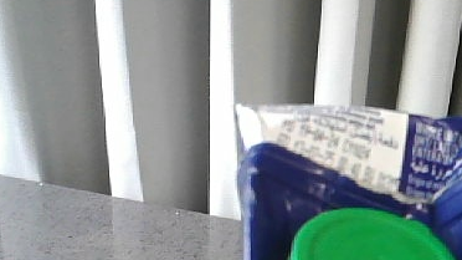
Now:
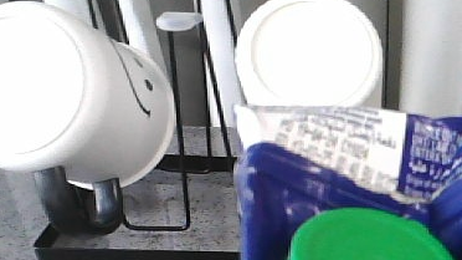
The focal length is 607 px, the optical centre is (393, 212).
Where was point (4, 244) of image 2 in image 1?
out of view
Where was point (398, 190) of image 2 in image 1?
moved
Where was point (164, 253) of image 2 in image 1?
out of view
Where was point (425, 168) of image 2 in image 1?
moved
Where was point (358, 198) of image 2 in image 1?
moved
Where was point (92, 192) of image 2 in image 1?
out of view
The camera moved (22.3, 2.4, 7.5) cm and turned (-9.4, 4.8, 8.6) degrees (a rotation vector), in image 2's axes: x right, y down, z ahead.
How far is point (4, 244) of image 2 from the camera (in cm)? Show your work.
In image 1: out of view, so can't triangulate
Estimated depth ≈ 41.2 cm
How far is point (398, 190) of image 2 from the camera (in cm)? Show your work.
In image 1: it moved, so can't triangulate
Estimated depth ≈ 11.5 cm
